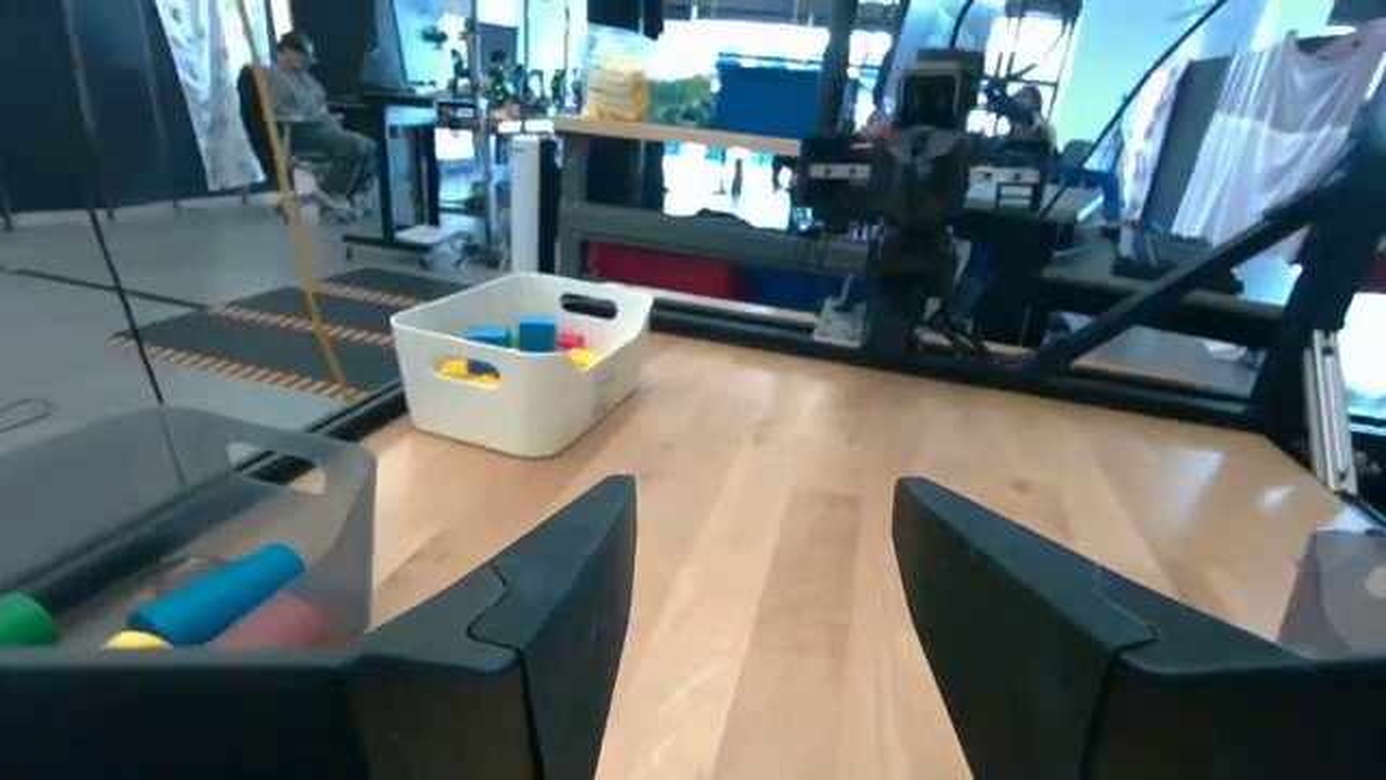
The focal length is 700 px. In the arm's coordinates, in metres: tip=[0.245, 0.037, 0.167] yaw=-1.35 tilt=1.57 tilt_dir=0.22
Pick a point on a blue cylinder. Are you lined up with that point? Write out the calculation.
Blue cylinder: pixel (185, 616)
Spot straight below the gripper: below the picture
Error right in the picture ≈ -0.207 m
Error up in the picture ≈ 0.138 m
Picture right, in the arm's axes = (cos(yaw), sin(yaw)) = (cos(-1.35), sin(-1.35)) = (0.219, -0.976)
Picture up, in the arm's axes = (-sin(yaw), cos(yaw)) = (0.976, 0.219)
Move = error right × picture right + error up × picture up = -0.207 × (0.219, -0.976) + 0.138 × (0.976, 0.219) = (0.089, 0.232) m
New position = tip + move = (0.245, 0.037) + (0.089, 0.232) = (0.334, 0.269) m
Distance to move = √(0.089² + 0.232²) = 0.248 m
Lined up (within 0.02 m)? 0.248 ≥ 0.02, so no
